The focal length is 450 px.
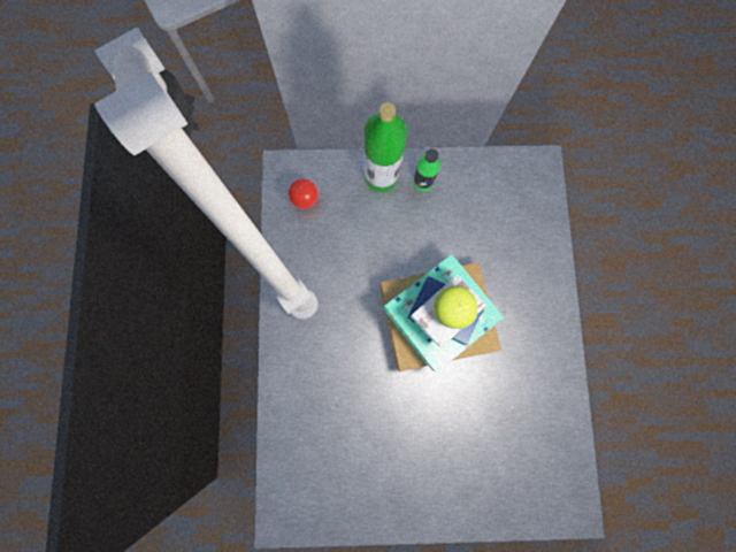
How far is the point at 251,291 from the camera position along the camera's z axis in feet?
5.94

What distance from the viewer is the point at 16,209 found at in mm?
1864

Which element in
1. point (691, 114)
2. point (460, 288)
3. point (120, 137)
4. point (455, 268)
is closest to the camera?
point (120, 137)

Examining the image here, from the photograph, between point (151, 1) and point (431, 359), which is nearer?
point (431, 359)

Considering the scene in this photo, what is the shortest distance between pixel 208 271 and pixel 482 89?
1.14 metres

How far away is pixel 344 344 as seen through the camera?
107.7cm

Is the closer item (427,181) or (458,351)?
(458,351)

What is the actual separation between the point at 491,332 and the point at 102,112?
2.774 ft

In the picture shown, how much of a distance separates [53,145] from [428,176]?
68.20 inches

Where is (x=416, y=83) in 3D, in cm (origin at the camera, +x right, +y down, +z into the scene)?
(16.0, -63.2, 148.9)

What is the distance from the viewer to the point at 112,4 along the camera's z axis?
6.722ft

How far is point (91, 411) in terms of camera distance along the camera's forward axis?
910 millimetres

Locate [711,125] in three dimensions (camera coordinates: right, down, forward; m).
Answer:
(1.487, -0.650, 1.966)

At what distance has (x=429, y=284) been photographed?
3.043 ft

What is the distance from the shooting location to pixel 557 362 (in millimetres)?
1074

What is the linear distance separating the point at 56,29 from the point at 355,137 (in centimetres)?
145.4

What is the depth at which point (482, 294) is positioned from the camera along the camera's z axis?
3.190 ft
